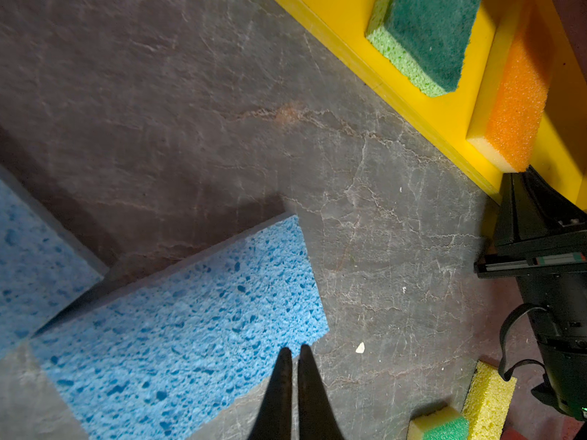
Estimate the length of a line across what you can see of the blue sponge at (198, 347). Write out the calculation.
True span ≈ 7.5 cm
Edge pixels: (159, 274), (230, 404)
Apparent span = √((230 − 159)² + (404 − 274)²) = 148 px
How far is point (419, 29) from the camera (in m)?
0.146
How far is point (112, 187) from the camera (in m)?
0.110
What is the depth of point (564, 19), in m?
0.300
